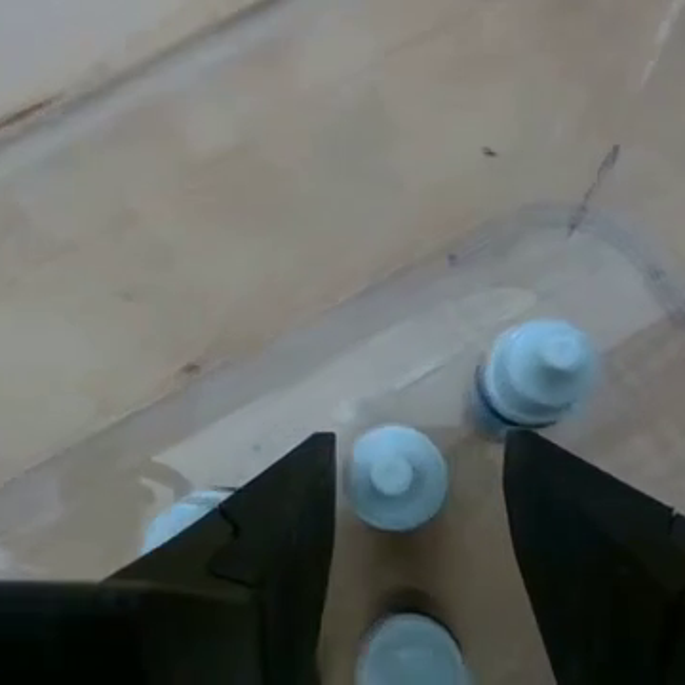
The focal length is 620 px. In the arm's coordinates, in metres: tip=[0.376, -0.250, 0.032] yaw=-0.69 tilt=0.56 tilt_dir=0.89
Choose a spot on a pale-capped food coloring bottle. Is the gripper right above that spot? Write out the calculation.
Pale-capped food coloring bottle: at (394, 474)
Going straight down, the gripper lands at: (401, 456)
Error right in the picture ~ -0.001 m
Error up in the picture ~ -0.003 m
Picture right, in the arm's axes = (cos(yaw), sin(yaw)) = (cos(-0.69), sin(-0.69)) = (0.771, -0.637)
Picture up, in the arm's axes = (-sin(yaw), cos(yaw)) = (0.637, 0.771)
Move = error right * picture right + error up * picture up = -0.001 * (0.771, -0.637) + (-0.003) * (0.637, 0.771) = (-0.003, -0.002) m
New position = tip + move = (0.376, -0.250) + (-0.003, -0.002) = (0.373, -0.252) m
Distance to move = sqrt((-0.003)**2 + (-0.002)**2) = 0.004 m
Lined up (within 0.02 m)? 0.004 < 0.02, so yes
